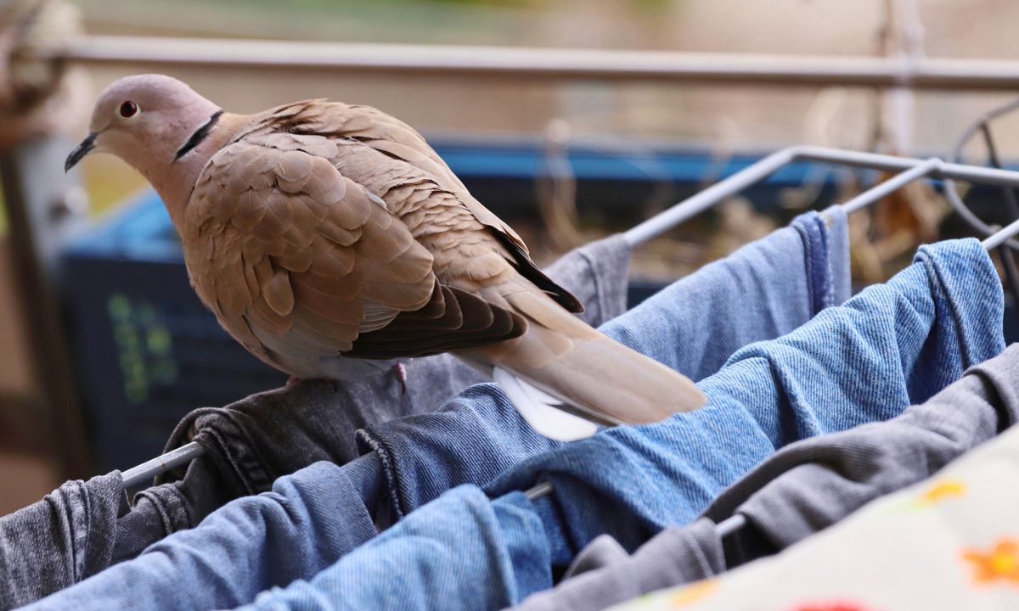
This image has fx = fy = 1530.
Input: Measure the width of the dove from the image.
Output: 11.3 cm
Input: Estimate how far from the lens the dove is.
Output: 64.4 cm
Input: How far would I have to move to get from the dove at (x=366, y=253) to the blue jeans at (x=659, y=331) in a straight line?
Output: 12.7 cm
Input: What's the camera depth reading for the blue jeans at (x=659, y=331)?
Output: 63.4 cm
